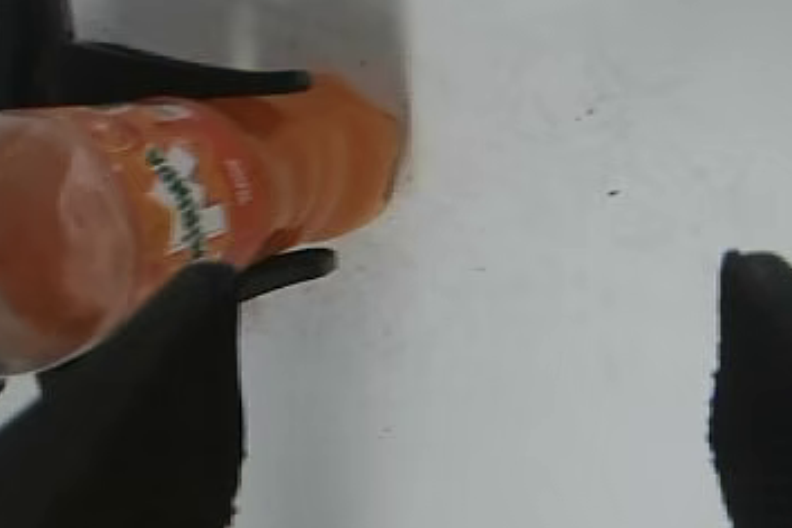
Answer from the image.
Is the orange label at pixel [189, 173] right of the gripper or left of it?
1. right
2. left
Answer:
2. left
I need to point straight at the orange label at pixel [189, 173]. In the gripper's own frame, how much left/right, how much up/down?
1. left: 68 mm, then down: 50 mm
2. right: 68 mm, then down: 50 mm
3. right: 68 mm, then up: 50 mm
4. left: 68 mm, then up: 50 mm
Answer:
1. left: 68 mm, then down: 50 mm
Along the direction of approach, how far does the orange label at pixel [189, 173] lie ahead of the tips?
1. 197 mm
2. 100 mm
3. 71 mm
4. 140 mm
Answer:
4. 140 mm
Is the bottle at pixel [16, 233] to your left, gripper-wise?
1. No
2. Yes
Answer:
2. Yes
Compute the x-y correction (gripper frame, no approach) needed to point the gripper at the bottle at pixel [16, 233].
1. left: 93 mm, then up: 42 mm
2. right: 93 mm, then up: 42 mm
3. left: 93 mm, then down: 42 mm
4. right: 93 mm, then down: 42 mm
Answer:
3. left: 93 mm, then down: 42 mm
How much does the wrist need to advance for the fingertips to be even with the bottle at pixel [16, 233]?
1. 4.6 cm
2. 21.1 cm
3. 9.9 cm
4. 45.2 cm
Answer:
3. 9.9 cm
